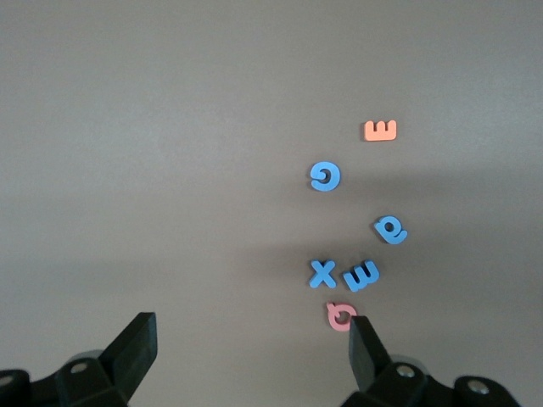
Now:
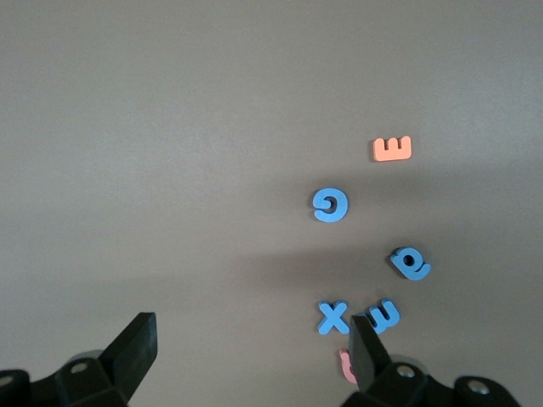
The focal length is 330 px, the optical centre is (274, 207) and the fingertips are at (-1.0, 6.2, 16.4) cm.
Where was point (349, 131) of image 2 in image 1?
[345, 113]
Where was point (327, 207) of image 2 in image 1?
[322, 178]
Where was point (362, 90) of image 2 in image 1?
[357, 78]
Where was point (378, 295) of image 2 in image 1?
[362, 256]
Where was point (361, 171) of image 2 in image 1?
[353, 149]
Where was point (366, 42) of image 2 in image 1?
[363, 37]
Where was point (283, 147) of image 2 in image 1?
[287, 125]
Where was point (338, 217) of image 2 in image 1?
[332, 187]
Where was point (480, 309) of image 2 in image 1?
[448, 272]
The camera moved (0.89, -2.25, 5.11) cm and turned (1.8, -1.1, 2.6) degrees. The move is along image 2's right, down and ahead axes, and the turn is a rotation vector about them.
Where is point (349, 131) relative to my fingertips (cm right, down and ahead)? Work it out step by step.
Same point in image 1: (345, 113)
Lens distortion: small
Without the rotation = (345, 113) rotated by (-1.8, 1.1, -2.6) degrees = (347, 121)
Disparity in y = 121 - 131 = -10 px
Pixels from centre = 121 - 207 = -86 px
Depth = (focal length * move down - pixels from centre * move ahead) / disparity = (330 * (-2.25) - (-86) * 5.11) / (-10) = (-742.5 - (-439.46)) / (-10) = -303.04 / (-10) = 30.3 cm
Right of the camera = (x - centre x) * depth / focal length = (349 - 274) * 30.3 / 330 = 6.9 cm
Down from the camera = (y - centre y) * depth / focal length = (131 - 207) * 30.3 / 330 = -7.0 cm
Offset = (right, down, depth) - fingertips = (6.9, -7.0, 30.3) - (-1.0, 6.2, 16.4) = (7.9, -13.2, 13.9) cm
If I closed now, would that point be between the fingertips? no
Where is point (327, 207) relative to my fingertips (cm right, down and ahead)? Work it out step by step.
Same point in image 1: (322, 178)
Lens distortion: small
Without the rotation = (322, 178) rotated by (-1.8, 1.1, -2.6) degrees = (327, 186)
Disparity in y = 186 - 207 = -21 px
Pixels from centre = 186 - 207 = -21 px
Depth = (focal length * move down - pixels from centre * move ahead) / disparity = (330 * (-2.25) - (-21) * 5.11) / (-21) = (-742.5 - (-107.31)) / (-21) = -635.19 / (-21) = 30.2 cm
Right of the camera = (x - centre x) * depth / focal length = (327 - 274) * 30.2 / 330 = 4.9 cm
Down from the camera = (y - centre y) * depth / focal length = (207 - 207) * 30.2 / 330 = 0.0 cm
Offset = (right, down, depth) - fingertips = (4.9, 0.0, 30.2) - (-1.0, 6.2, 16.4) = (5.9, -6.2, 13.8) cm
If I closed now, would that point be between the fingertips? no
